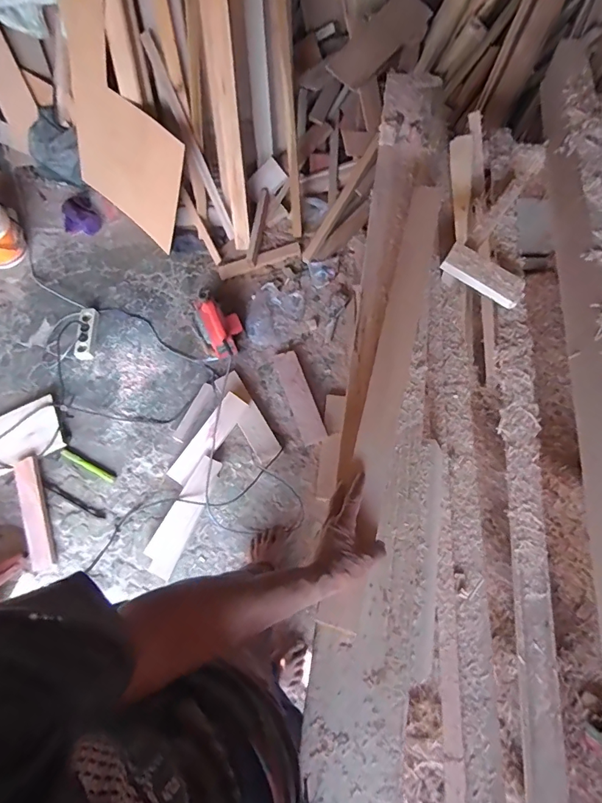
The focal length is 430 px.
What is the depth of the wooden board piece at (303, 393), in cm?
150.3
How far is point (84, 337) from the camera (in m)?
1.61
